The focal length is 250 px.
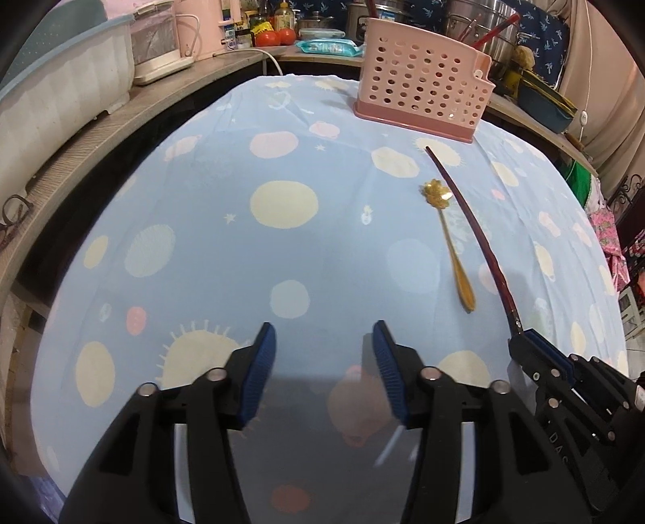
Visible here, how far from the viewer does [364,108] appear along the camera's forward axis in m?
0.286

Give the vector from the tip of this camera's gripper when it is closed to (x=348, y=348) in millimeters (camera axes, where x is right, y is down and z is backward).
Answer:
(14, 14, -1)

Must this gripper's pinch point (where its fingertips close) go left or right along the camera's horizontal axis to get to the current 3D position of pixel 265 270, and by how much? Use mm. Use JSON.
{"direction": "left", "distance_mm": 36}

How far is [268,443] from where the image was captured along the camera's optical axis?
0.328ft

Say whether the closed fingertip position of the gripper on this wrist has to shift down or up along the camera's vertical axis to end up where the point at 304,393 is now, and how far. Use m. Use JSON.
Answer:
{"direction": "down", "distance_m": 0.035}

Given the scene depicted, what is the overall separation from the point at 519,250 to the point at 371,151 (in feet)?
0.589

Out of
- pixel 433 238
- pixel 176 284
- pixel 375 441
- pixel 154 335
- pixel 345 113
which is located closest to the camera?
pixel 375 441

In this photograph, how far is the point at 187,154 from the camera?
0.220 m

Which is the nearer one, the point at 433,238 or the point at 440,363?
the point at 440,363

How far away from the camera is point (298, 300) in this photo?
14.6cm

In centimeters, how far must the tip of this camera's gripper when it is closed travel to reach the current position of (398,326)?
4.6

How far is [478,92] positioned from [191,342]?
412 millimetres

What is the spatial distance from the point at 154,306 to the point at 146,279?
24 mm

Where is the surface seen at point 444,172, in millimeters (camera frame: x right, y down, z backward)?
(130, -95, -230)

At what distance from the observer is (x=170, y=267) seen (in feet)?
0.493

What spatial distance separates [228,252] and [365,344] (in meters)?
0.106

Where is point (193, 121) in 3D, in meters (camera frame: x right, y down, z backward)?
(-0.177, -0.191, -0.265)

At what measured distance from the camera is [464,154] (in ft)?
0.873

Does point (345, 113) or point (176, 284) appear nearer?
point (176, 284)

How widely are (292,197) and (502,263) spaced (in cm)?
18.6

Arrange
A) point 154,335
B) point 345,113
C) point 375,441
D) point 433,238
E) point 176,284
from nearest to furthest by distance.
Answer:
point 375,441 → point 154,335 → point 176,284 → point 433,238 → point 345,113

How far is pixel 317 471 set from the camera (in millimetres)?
93

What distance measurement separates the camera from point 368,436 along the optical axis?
10.5 centimetres

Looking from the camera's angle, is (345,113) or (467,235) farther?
(345,113)

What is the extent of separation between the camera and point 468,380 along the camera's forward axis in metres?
0.121

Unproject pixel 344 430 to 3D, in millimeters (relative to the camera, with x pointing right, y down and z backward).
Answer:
(11, 88, -106)

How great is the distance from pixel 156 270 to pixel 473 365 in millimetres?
224
